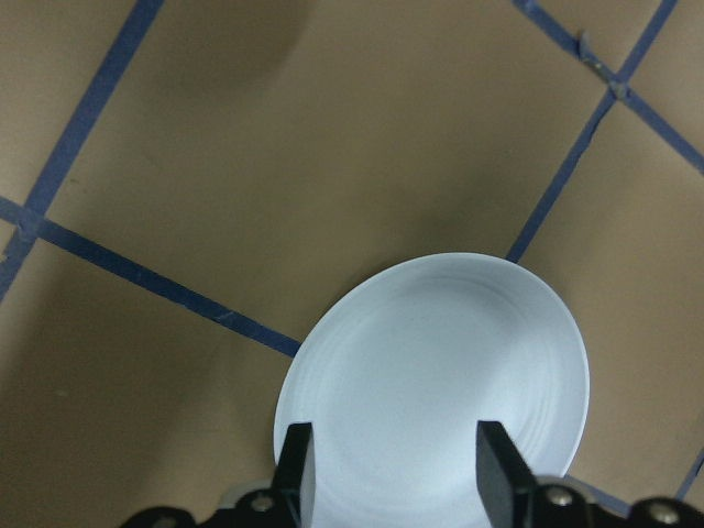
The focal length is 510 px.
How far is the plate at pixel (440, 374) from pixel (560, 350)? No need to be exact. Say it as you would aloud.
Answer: eight centimetres
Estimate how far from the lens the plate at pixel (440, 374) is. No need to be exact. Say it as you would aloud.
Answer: thirty-four centimetres
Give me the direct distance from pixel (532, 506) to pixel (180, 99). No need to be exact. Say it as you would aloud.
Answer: twenty-six centimetres
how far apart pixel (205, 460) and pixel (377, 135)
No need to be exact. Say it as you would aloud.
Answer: twenty-four centimetres
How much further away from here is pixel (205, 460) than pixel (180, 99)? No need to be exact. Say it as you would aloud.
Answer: five centimetres
